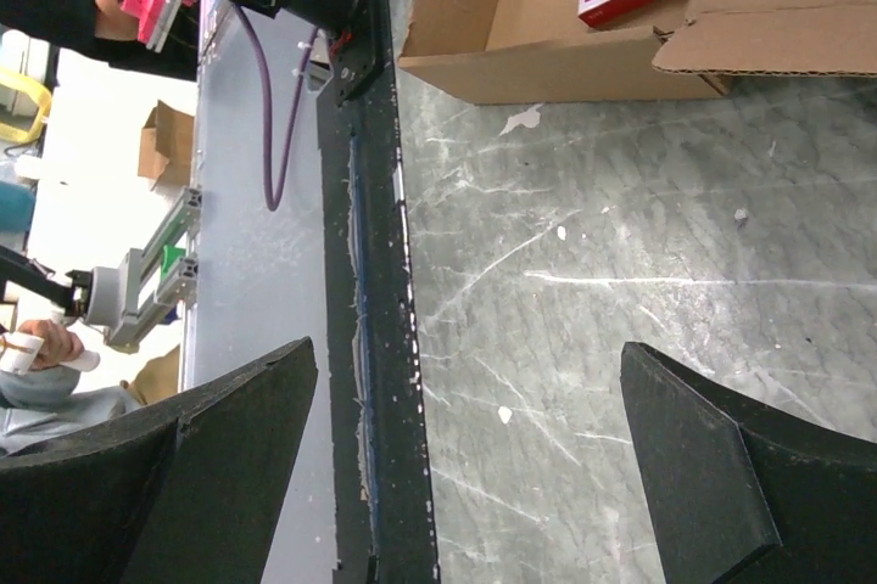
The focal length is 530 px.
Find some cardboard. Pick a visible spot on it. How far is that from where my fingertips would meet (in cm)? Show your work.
Where the fingertips would meet: pixel (467, 356), depth ≈ 14.9 cm
Cardboard: pixel (168, 130), depth ≈ 237.9 cm
Forward = object depth − fingertip depth = 237.9 − 14.9 = 223.0 cm
Right of the fingertips ≈ -144.5 cm
Down from the fingertips ≈ -74.0 cm
Distance = √(forward² + right² + down²) = √(223.0² + (-144.5)² + (-74.0)²) = 275.8 cm
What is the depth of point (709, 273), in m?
0.227
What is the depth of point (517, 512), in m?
0.282
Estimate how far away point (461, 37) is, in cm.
34.6
